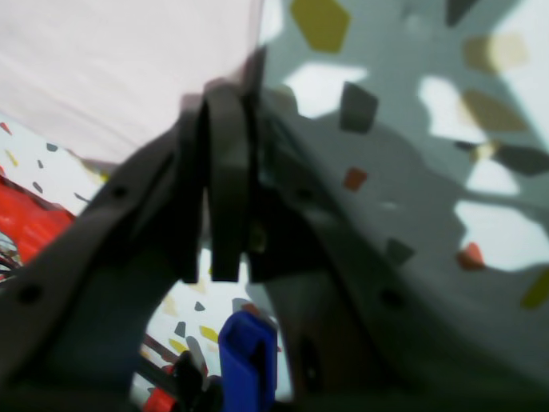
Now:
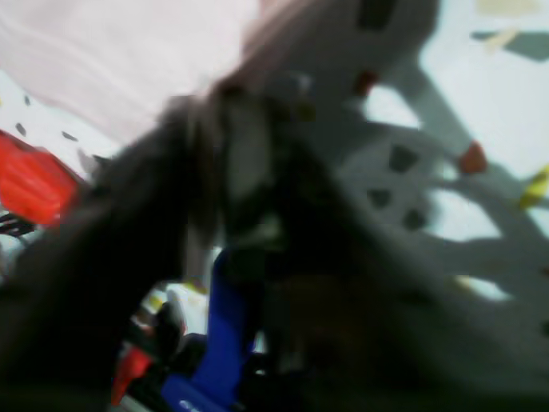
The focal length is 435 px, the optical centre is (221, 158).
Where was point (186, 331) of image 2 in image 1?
[207, 374]
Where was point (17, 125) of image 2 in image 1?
[34, 183]
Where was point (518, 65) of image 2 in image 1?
[505, 175]
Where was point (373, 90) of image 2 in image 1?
[364, 186]
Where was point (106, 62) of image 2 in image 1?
[107, 139]
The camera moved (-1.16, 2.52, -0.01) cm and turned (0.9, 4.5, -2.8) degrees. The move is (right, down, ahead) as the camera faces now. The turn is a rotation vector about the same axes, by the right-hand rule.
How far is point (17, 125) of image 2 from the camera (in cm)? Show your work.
Same point in image 1: (34, 183)
Lens distortion: small
Corrected for the turn = (34, 183) rotated by (-0.9, -4.5, 2.8) degrees = (-9, 181)
Shift in y = 181 - 125 = 56 px
Pixels from centre = 181 - 158 = 23 px
Depth = (focal length * move down - pixels from centre * move ahead) / shift = (435 * 2.52 - 23 * (-0.01)) / 56 = (1096.2 - (-0.23)) / 56 = 1096.43 / 56 = 19.6 cm
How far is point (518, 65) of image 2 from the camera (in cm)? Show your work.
Same point in image 1: (505, 175)
Lens distortion: small
Corrected for the turn = (505, 175) rotated by (-0.9, -4.5, 2.8) degrees = (458, 193)
Shift in y = 193 - 65 = 128 px
Pixels from centre = 193 - 158 = 35 px
Depth = (focal length * move down - pixels from centre * move ahead) / shift = (435 * 2.52 - 35 * (-0.01)) / 128 = (1096.2 - (-0.35)) / 128 = 1096.55 / 128 = 8.6 cm
